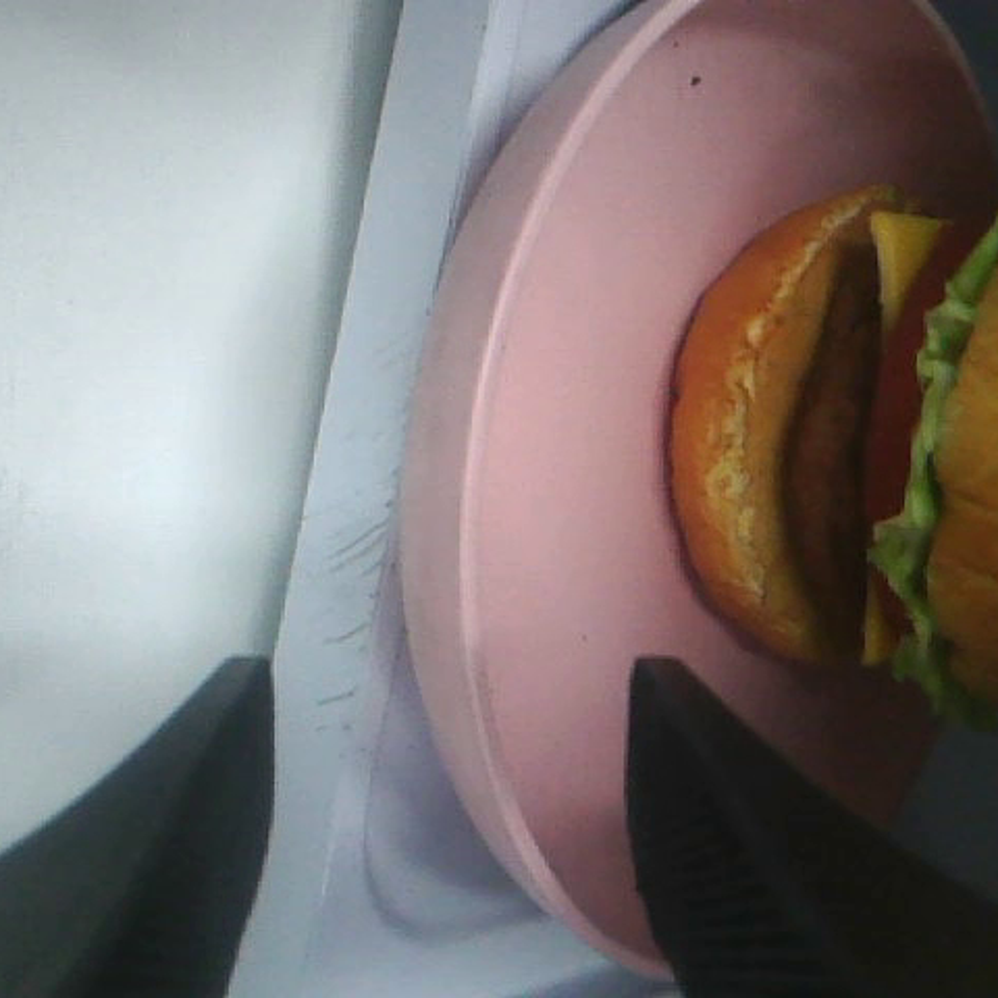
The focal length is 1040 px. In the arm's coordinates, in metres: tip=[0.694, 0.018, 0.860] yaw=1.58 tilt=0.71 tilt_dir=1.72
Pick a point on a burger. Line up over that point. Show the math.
Burger: pixel (893, 458)
Where the gripper would land: (71, 501)
Offset right in the picture ≈ 0.122 m
Offset up in the picture ≈ 0.008 m
Picture right, in the arm's axes = (cos(yaw), sin(yaw)) = (cos(1.58), sin(1.58)) = (-0.009, 1.000)
Picture up, in the arm's axes = (-sin(yaw), cos(yaw)) = (-1.000, -0.009)
Move = offset right · picture right + offset up · picture up = 0.122 · (-0.009, 1.000) + 0.008 · (-1.000, -0.009) = (-0.009, 0.122) m
New position = tip + move = (0.694, 0.018) + (-0.009, 0.122) = (0.685, 0.140) m
Distance to move = √((-0.009)² + 0.122²) = 0.122 m
Lined up before the move (within 0.02 m)? 0.122 ≥ 0.02, so no
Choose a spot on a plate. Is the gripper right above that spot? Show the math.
Plate: pixel (601, 310)
Where the gripper would land: (71, 501)
Offset right in the picture ≈ 0.092 m
Offset up in the picture ≈ 0.034 m
Picture right, in the arm's axes = (cos(yaw), sin(yaw)) = (cos(1.58), sin(1.58)) = (-0.009, 1.000)
Picture up, in the arm's axes = (-sin(yaw), cos(yaw)) = (-1.000, -0.009)
Move = offset right · picture right + offset up · picture up = 0.092 · (-0.009, 1.000) + 0.034 · (-1.000, -0.009) = (-0.035, 0.092) m
New position = tip + move = (0.694, 0.018) + (-0.035, 0.092) = (0.659, 0.110) m
Distance to move = √((-0.035)² + 0.092²) = 0.098 m
Lined up (within 0.02 m)? 0.098 ≥ 0.02, so no
